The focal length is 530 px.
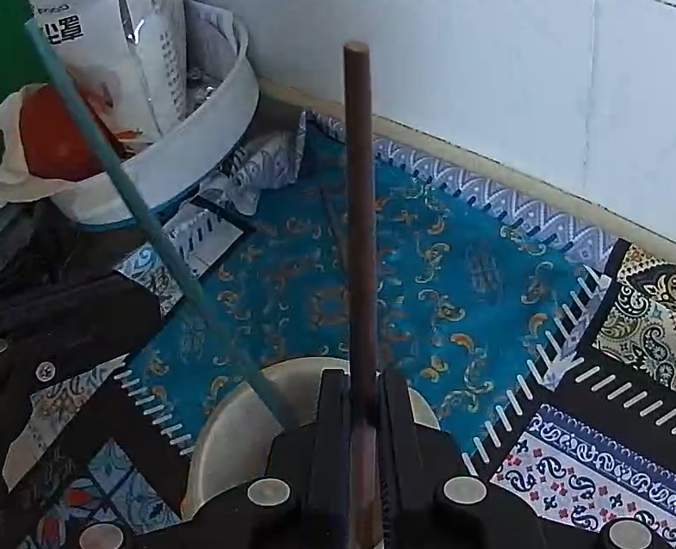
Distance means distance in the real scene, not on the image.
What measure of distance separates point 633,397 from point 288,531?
235mm

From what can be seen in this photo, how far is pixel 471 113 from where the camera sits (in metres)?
0.284

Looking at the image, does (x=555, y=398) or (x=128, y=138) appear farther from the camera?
(x=128, y=138)

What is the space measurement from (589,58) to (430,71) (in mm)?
102

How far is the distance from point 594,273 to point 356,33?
20.1 centimetres

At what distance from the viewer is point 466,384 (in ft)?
0.910

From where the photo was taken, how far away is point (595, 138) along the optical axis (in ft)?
0.762

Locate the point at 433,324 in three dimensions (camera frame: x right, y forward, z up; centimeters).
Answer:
(5.5, 30.3, -2.9)

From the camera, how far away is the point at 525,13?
0.206 meters

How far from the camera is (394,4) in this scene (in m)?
0.259

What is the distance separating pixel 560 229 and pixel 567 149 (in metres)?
0.042

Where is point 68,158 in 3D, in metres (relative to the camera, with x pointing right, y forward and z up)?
(-0.186, 0.326, 0.078)

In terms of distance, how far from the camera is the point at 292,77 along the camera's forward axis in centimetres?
38.4

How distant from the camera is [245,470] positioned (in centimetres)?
20.5

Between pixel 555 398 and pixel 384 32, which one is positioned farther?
pixel 384 32

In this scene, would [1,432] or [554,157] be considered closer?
[1,432]

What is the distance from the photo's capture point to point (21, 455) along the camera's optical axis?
1.069ft
